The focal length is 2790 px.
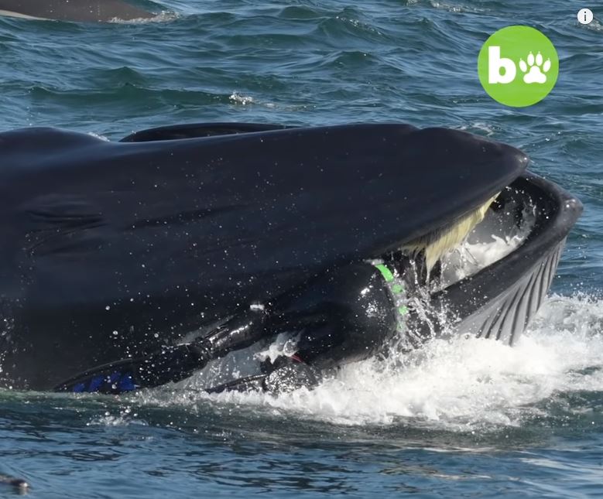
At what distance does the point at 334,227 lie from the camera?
46.2ft

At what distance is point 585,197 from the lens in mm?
30000

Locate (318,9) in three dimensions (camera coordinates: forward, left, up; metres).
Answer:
(53.16, -0.32, 4.57)

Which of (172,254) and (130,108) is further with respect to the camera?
(130,108)

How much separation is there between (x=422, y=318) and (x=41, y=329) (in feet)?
6.69

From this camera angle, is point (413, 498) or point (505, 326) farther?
point (505, 326)

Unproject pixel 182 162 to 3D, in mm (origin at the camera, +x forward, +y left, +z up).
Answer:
(14414, 616, 452)

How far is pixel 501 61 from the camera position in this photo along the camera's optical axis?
47.8m

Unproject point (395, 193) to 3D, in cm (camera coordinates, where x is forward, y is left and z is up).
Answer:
(1418, -48, 28)

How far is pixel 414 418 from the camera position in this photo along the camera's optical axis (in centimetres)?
1541

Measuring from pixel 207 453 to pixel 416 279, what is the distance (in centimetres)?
178

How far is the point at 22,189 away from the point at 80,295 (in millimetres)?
675

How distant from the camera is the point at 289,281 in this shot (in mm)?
14109

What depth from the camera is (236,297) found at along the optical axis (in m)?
14.1

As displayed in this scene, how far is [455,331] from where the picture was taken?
15.0m

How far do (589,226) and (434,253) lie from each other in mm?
13352

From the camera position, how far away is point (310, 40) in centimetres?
4862

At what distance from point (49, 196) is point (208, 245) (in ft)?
2.78

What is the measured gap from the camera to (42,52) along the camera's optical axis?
145ft

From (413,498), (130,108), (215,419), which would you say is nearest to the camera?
(413,498)

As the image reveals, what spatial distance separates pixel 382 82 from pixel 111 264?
29.0 meters

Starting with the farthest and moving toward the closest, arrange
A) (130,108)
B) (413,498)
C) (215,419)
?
(130,108)
(215,419)
(413,498)

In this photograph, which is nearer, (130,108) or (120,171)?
(120,171)
